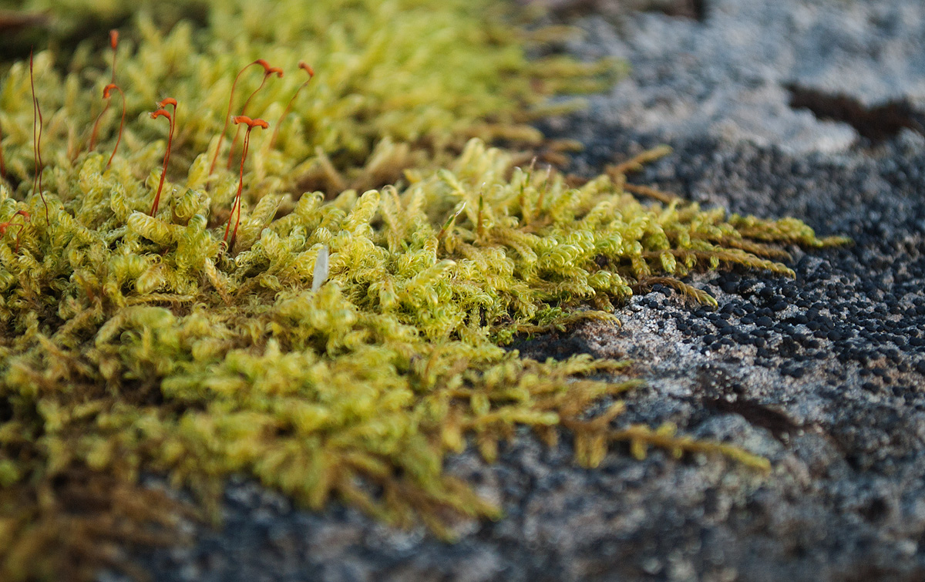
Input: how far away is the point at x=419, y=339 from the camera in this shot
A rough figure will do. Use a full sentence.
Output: The distance from the camera to the point at x=419, y=339 is 7 centimeters.
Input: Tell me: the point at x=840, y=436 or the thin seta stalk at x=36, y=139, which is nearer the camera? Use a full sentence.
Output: Between the thin seta stalk at x=36, y=139 and the point at x=840, y=436, the nearer to the camera turns out to be the point at x=840, y=436.
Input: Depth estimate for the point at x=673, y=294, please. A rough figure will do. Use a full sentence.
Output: The range from the camera to the point at x=673, y=294 is 8 centimeters.
